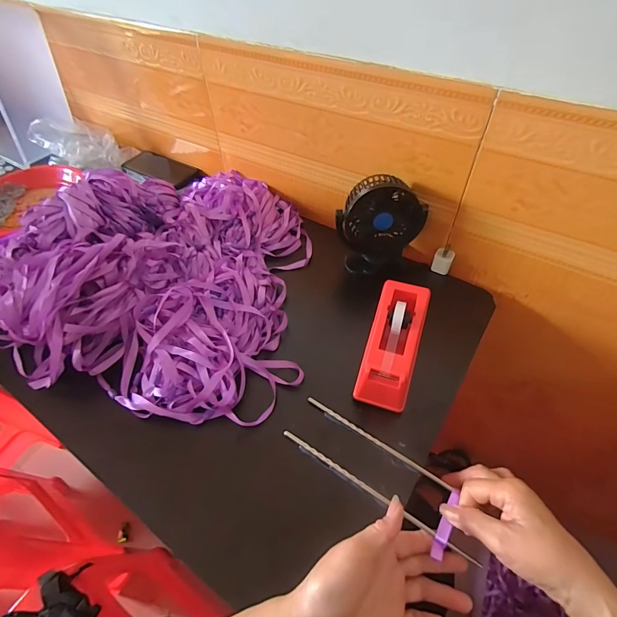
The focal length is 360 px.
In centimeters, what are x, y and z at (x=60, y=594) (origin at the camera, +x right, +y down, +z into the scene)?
(-38.0, 43.9, 56.0)

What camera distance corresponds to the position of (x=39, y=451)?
1205 mm

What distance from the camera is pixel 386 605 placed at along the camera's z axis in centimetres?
30.4

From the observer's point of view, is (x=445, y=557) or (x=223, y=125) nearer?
(x=445, y=557)

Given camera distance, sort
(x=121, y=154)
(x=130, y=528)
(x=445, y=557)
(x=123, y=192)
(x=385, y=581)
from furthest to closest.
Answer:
1. (x=130, y=528)
2. (x=121, y=154)
3. (x=123, y=192)
4. (x=445, y=557)
5. (x=385, y=581)

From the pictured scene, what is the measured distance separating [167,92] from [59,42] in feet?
0.725

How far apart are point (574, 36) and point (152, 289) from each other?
586 mm

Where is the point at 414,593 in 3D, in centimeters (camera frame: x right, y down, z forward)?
(9.5, 25.6, 32.7)

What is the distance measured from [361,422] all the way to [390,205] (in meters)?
0.309

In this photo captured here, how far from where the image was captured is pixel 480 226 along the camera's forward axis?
1.691ft

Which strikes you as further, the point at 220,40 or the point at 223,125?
the point at 223,125

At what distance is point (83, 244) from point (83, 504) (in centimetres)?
104.9

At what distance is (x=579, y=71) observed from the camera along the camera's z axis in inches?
15.86

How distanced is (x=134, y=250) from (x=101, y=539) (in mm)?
1074

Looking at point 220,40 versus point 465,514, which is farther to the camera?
point 220,40

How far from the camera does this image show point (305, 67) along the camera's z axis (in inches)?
19.61

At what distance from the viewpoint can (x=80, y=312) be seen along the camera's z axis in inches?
17.71

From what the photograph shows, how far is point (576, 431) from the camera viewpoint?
2.366 ft

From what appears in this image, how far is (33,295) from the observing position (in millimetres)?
444

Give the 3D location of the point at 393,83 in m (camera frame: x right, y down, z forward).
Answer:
(0.105, -0.278, 0.452)

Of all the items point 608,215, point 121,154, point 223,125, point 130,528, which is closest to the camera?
point 608,215

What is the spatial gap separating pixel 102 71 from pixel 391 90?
0.718 metres

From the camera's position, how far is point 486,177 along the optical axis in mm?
467
